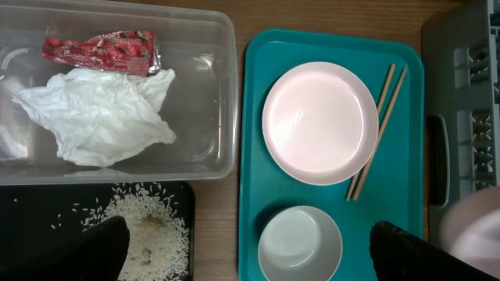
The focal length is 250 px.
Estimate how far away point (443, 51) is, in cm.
40.6
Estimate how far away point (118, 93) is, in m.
0.326
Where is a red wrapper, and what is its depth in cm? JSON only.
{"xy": [120, 51], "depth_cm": 32.1}
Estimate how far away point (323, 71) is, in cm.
39.3
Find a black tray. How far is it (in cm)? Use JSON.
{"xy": [32, 203], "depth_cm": 33.4}
